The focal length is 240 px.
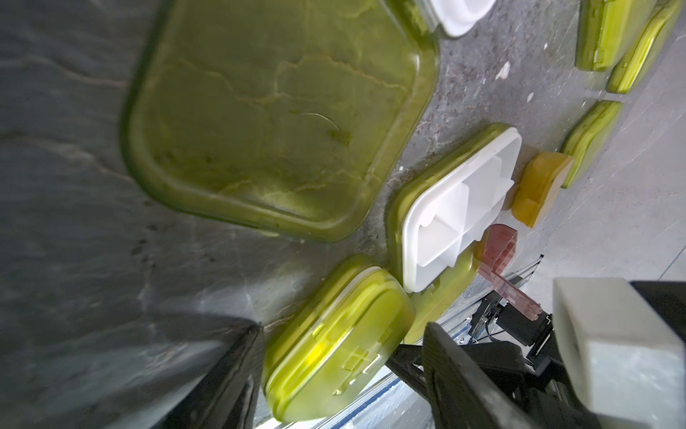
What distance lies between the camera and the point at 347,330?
97mm

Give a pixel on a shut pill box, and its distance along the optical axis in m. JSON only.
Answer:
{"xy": [326, 357], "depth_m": 0.095}

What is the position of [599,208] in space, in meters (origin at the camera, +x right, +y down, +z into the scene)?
(0.600, 0.009, 0.557)

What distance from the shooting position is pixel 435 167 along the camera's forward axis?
0.12 metres

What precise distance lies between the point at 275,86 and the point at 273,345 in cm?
9.2

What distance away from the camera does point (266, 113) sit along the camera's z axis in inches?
2.42

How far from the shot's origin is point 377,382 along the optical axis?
0.21 meters

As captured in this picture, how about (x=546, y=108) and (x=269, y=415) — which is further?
(x=546, y=108)

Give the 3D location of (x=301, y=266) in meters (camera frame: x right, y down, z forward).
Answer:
(-0.016, 0.022, 0.093)

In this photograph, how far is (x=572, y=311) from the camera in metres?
0.08

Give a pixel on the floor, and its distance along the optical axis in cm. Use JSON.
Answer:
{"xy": [74, 223], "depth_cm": 4.9}

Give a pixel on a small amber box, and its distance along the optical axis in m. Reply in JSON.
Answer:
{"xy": [542, 186], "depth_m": 0.207}

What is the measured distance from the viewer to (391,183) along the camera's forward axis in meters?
0.11

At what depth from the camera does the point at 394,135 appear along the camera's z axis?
9.3cm

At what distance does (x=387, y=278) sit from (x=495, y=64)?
0.358 feet

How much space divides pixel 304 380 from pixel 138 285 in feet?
0.22

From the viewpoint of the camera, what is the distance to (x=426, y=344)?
0.09 meters

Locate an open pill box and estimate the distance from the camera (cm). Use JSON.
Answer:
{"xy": [463, 208], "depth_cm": 12.0}

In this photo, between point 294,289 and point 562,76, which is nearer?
point 294,289

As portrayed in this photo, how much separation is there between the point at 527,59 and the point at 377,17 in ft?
0.38
